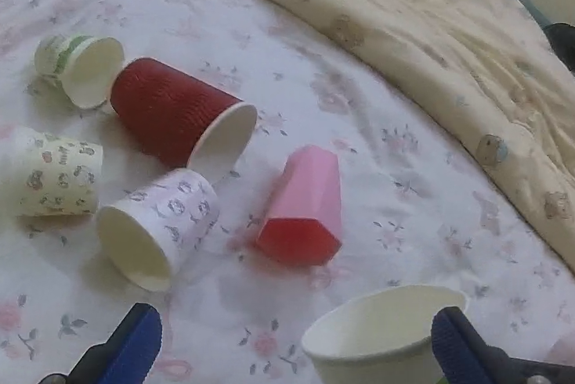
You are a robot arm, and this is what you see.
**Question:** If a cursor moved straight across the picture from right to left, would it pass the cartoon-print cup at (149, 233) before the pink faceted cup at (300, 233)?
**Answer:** No

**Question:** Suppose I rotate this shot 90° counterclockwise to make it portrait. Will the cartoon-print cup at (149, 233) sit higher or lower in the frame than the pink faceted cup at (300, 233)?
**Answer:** Lower

